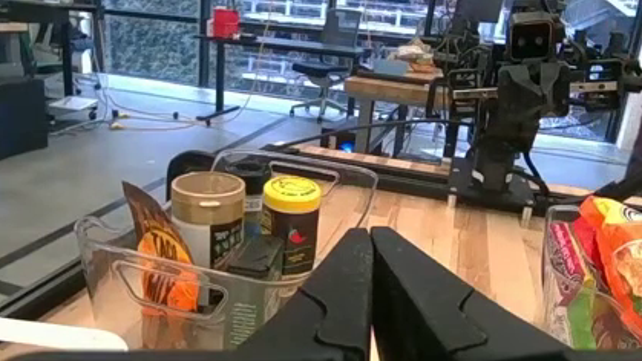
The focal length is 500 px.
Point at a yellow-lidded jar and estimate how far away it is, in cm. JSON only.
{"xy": [293, 195], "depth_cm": 40.1}
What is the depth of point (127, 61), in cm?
520.5
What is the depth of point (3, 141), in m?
3.299
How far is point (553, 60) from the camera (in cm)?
55.8
